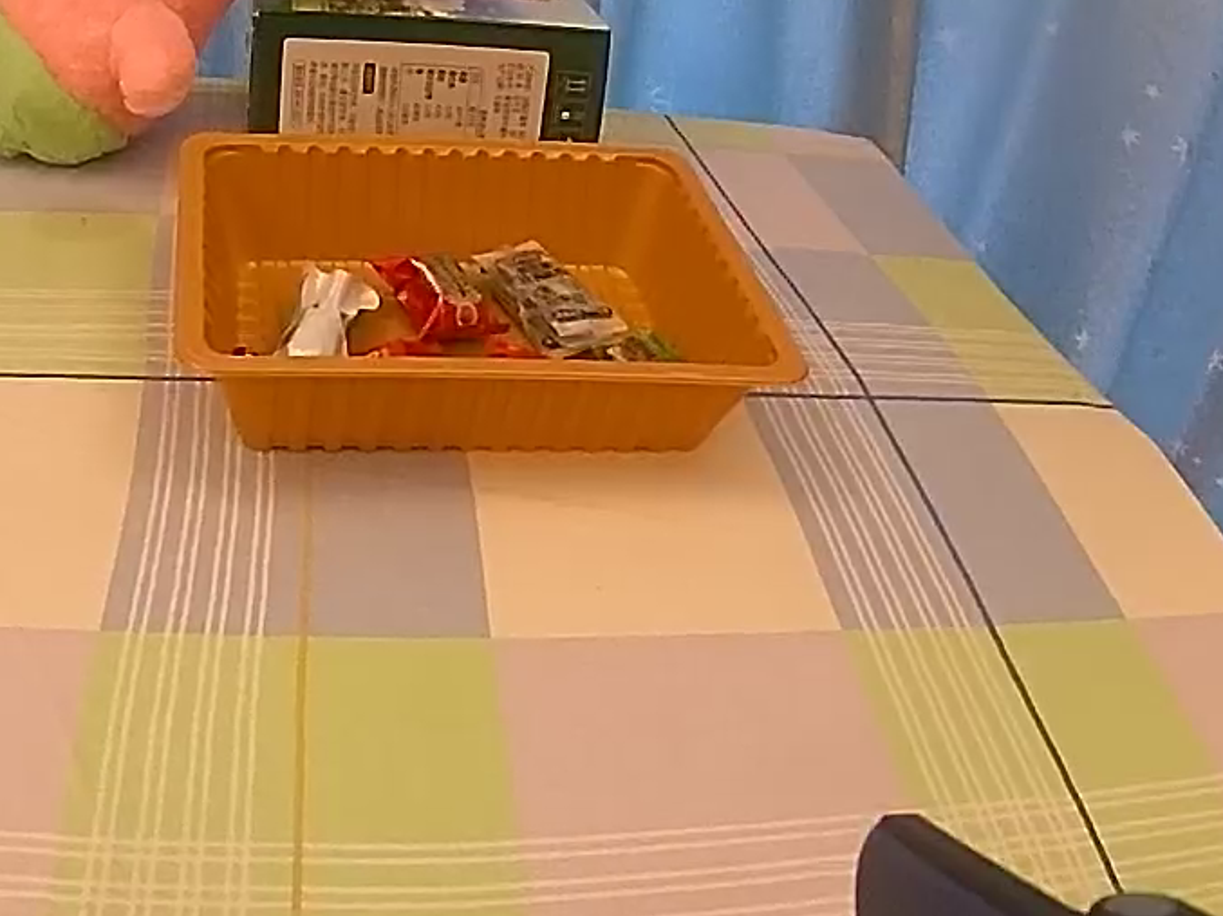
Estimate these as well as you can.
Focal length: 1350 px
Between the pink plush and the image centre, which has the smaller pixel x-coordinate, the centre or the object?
the object
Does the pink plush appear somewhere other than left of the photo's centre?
no
